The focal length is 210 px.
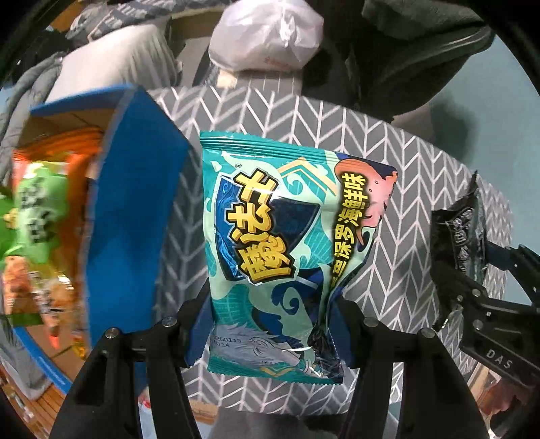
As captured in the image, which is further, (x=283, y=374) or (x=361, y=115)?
(x=361, y=115)

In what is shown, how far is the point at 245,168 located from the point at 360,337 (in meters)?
0.077

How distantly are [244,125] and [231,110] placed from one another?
1.9 centimetres

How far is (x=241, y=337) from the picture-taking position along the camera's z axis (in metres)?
0.086

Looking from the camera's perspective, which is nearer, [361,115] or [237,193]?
[237,193]

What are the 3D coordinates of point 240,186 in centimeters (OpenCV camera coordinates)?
(-1.0, -1.5, 7.5)

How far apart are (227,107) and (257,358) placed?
0.581 feet

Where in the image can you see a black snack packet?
[462,233]

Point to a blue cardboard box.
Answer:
(135, 189)

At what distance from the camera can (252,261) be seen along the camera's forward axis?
0.263 feet

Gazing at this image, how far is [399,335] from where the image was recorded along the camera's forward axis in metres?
0.061

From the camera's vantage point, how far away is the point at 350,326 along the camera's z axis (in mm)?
69

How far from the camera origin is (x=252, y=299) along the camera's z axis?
0.271ft

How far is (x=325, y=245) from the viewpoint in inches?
3.13

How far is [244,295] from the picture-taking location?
0.270 ft

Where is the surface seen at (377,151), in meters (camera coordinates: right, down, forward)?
(0.098, -0.068, 0.159)

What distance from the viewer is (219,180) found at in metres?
0.075

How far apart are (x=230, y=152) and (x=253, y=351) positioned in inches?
3.52

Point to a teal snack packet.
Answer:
(277, 236)
